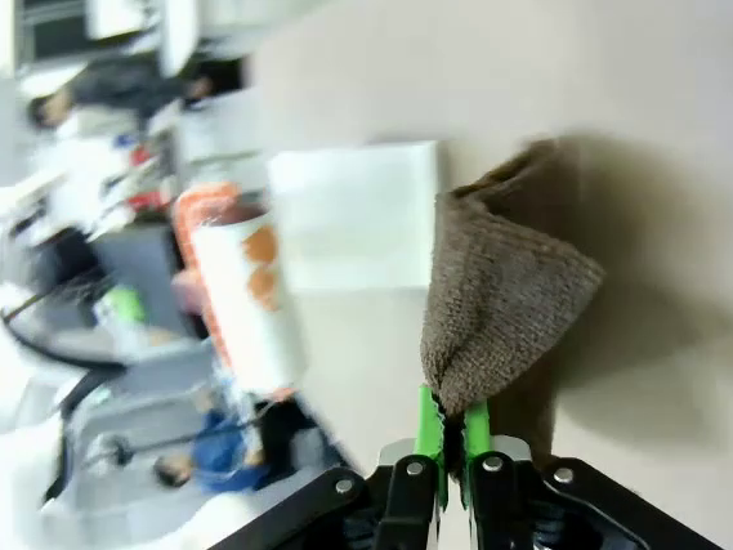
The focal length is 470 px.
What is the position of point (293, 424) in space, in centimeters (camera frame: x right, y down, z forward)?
(-37.2, 75.9, 228.7)

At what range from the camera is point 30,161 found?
372.1cm

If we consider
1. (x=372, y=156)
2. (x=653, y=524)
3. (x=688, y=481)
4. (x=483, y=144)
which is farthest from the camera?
(x=372, y=156)

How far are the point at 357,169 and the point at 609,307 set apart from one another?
0.633 feet

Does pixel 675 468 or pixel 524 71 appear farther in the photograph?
pixel 524 71

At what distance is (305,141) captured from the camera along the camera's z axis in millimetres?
535

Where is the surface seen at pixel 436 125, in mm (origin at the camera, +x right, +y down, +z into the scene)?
(48, -103, 312)

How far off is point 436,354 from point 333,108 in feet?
1.217

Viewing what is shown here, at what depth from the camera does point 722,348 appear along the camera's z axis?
0.161 metres

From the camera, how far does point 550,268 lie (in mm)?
130

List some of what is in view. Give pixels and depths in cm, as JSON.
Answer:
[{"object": "cloth", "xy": [508, 290], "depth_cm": 13.3}]

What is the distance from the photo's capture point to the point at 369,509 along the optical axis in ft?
0.299

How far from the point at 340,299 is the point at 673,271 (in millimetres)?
411

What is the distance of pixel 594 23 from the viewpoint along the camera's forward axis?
0.182 m

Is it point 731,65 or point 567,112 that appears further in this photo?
point 567,112

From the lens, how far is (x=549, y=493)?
8.4 centimetres

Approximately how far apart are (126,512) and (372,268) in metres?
4.063

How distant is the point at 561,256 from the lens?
13.0 centimetres
